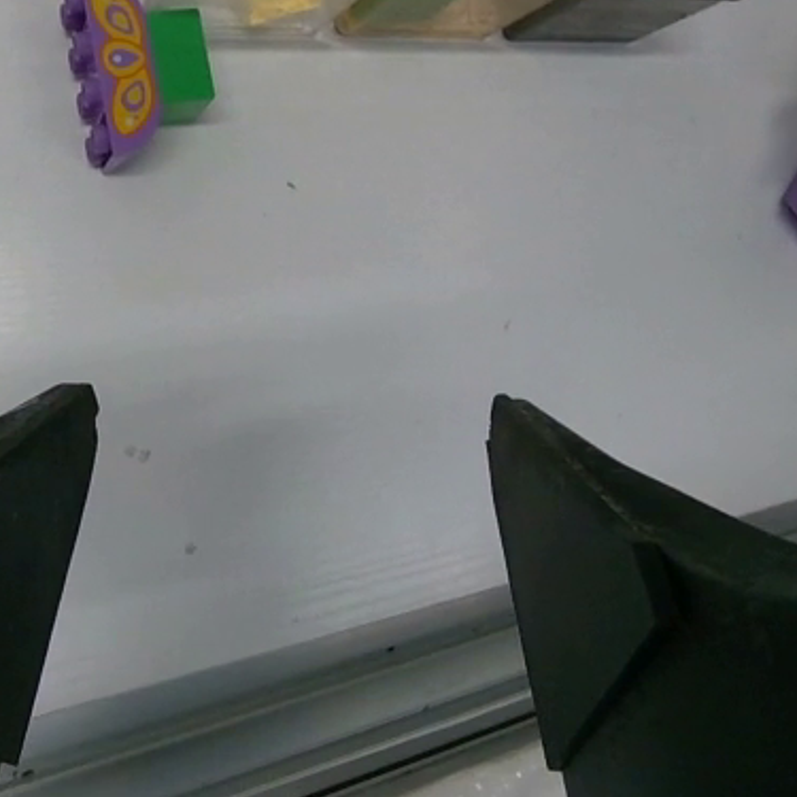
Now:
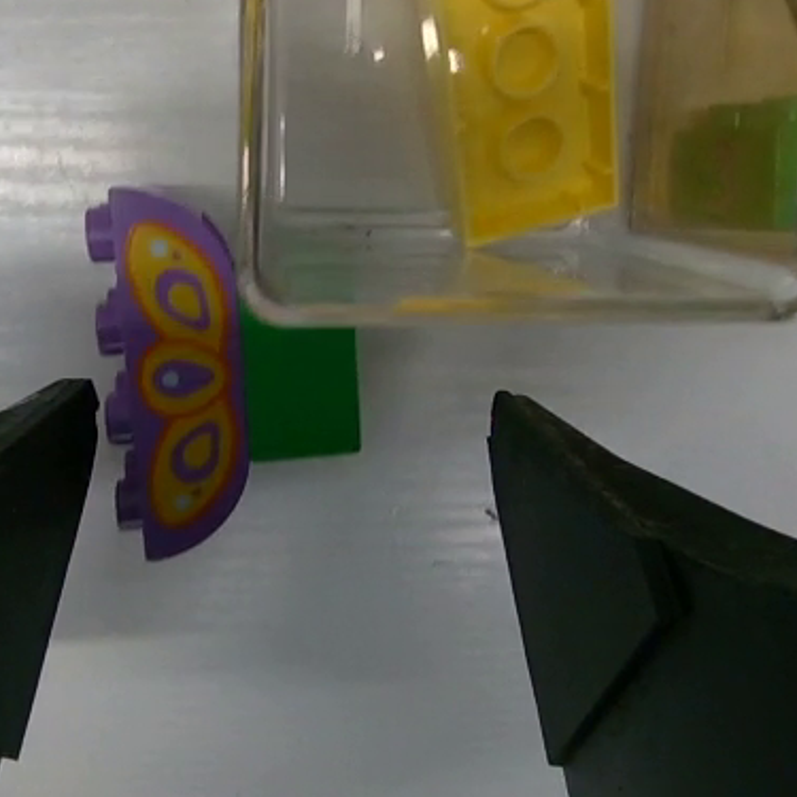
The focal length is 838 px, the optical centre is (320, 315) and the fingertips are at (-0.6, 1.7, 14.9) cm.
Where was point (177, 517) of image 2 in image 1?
[127, 130]
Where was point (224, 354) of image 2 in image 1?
[142, 47]
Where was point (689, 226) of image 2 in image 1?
[361, 22]
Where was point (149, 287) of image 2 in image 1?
[102, 13]
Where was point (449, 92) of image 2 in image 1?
out of view
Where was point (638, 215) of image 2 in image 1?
[335, 14]
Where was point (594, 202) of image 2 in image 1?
[309, 2]
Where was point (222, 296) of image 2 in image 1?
[138, 19]
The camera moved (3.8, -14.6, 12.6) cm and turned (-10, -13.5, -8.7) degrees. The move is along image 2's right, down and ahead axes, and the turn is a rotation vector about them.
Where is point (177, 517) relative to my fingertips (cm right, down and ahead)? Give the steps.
In image 1: (127, 130)
Lens distortion: small
With the camera's turn undone = (127, 130) rotated by (10, 13.5, 8.7) degrees = (365, -39)
Disparity in y = -39 - 517 = -556 px
Pixels from centre = -39 - 315 = -354 px
Depth = (focal length · move down - pixels from centre · move ahead) / disparity = (838 · (-14.6) - (-354) · 12.6) / (-556) = (-12234.8 - (-4460.4)) / (-556) = -7774.4 / (-556) = 14.0 cm
Right of the camera = (x - centre x) · depth / focal length = (177 - 320) · 14.0 / 838 = -2.4 cm
Down from the camera = (y - centre y) · depth / focal length = (517 - 315) · 14.0 / 838 = 3.4 cm
From the fingertips = (right, down, depth) - fingertips = (-2.4, 3.4, 14.0) - (-0.6, 1.7, 14.9) = (-1.8, 1.7, -0.9) cm
Between the fingers? yes
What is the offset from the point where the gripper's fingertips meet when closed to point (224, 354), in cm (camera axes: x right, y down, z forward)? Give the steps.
In image 1: (142, 47)
Lens distortion: small
With the camera's turn undone = (142, 47) rotated by (10, 13.5, 8.7) degrees = (392, -130)
Disparity in y = -130 - 354 = -484 px
Pixels from centre = -130 - 315 = -445 px
Depth = (focal length · move down - pixels from centre · move ahead) / disparity = (838 · (-14.6) - (-445) · 12.6) / (-484) = (-12234.8 - (-5607)) / (-484) = -6627.8 / (-484) = 13.7 cm
Right of the camera = (x - centre x) · depth / focal length = (224 - 320) · 13.7 / 838 = -1.6 cm
Down from the camera = (y - centre y) · depth / focal length = (354 - 315) · 13.7 / 838 = 0.6 cm
From the fingertips = (right, down, depth) - fingertips = (-1.6, 0.6, 13.7) - (-0.6, 1.7, 14.9) = (-1.0, -1.1, -1.2) cm
Between the fingers? maybe
